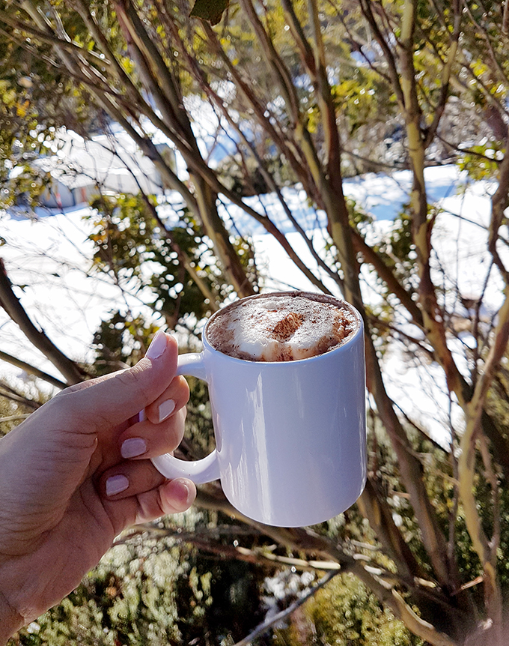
How far off is the white ceramic mug from whoever took this picture? It's about 0.383 m away.
Estimate the distance from the camera to the mug handle. Roughly 0.448 m from the viewpoint.
Check whether the distance from the camera to the mug rim is below 1.1 m. Yes.
depth from camera for point (x=89, y=542) Looks like 0.504 m.
Camera distance of point (x=278, y=505)? 0.402 m or so.
Let me know the depth of point (x=5, y=482). Somewhere near 0.450 m.
Could you check if point (x=120, y=515) is closer to the camera than 0.95 m? Yes.
How far is the white ceramic mug at pixel (x=282, y=432) located from point (x=278, y=505)? The distance is about 0.043 m.
